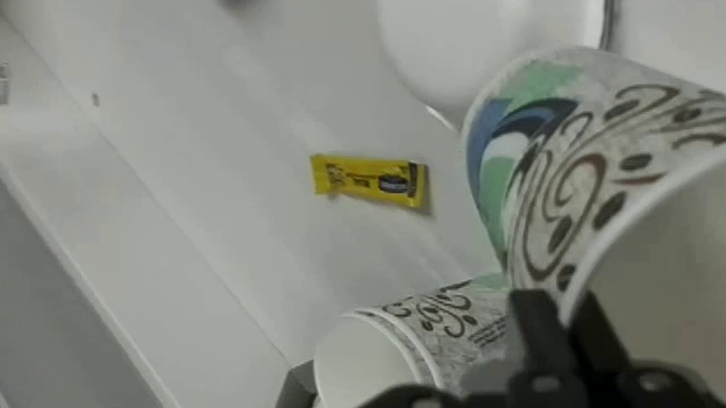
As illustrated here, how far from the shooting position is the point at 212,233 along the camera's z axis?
77.6 centimetres

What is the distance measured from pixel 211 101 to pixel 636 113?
0.577 metres

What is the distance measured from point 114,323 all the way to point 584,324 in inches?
24.61

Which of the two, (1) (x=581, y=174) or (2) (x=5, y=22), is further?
(2) (x=5, y=22)

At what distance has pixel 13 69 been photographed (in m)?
0.922

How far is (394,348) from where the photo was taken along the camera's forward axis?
0.407m

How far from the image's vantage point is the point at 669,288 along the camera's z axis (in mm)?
212

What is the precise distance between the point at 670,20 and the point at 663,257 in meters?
0.218

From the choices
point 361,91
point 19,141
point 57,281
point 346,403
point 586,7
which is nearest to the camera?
point 586,7

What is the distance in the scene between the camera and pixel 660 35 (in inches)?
15.77

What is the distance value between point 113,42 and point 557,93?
0.685 meters

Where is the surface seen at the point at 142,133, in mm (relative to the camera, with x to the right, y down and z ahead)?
(-209, -67, 827)

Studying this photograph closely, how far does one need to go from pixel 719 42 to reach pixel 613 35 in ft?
0.179

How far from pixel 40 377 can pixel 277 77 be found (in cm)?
29.6

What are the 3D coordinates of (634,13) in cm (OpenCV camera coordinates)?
(13.0, -9.1, 40.7)

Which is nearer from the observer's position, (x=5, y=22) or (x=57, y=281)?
(x=57, y=281)

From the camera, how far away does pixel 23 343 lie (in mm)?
686

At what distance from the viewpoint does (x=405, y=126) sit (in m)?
0.550

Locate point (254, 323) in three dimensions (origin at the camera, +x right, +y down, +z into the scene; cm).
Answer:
(-9.5, 10.5, 74.8)

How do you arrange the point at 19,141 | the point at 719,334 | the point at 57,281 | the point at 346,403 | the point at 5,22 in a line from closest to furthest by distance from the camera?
the point at 719,334, the point at 346,403, the point at 57,281, the point at 19,141, the point at 5,22

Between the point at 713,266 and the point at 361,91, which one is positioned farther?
the point at 361,91

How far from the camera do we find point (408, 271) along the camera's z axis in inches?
23.12

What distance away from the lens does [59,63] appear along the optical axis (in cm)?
92.7
